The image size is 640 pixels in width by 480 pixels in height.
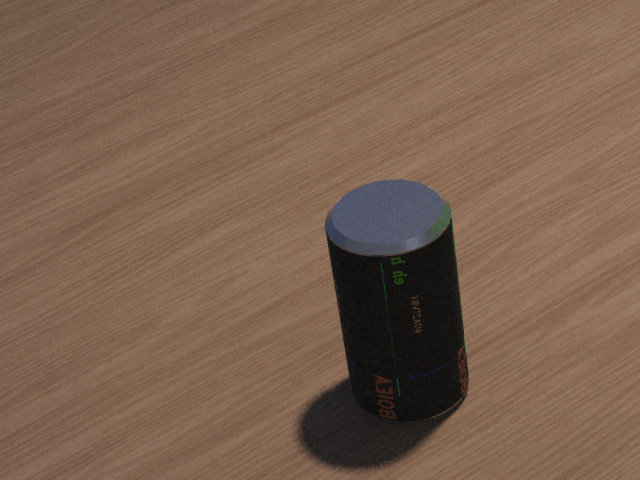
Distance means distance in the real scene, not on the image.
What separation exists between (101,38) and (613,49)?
413 mm

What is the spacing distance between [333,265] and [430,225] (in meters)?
0.058

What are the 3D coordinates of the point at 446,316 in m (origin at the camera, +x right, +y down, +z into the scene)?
(0.067, 0.040, 0.837)

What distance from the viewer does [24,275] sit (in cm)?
103.6

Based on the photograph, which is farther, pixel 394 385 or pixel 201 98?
pixel 201 98

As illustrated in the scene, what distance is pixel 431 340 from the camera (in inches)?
32.96

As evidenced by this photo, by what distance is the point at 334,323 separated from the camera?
95.2 cm

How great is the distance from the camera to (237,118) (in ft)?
3.812

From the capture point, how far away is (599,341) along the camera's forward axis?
90.6 cm

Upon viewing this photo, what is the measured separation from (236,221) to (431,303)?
10.21 inches

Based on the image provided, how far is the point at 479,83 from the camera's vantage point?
1.156 m

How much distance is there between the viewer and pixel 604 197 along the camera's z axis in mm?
1019

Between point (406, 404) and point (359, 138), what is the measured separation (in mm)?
305

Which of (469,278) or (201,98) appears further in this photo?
(201,98)

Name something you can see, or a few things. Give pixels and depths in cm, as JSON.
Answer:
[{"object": "can", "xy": [398, 299], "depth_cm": 81.7}]

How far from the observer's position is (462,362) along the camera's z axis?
34.15 inches

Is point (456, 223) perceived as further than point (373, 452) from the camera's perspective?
Yes

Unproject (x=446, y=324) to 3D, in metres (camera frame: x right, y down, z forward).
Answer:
(0.067, 0.045, 0.840)
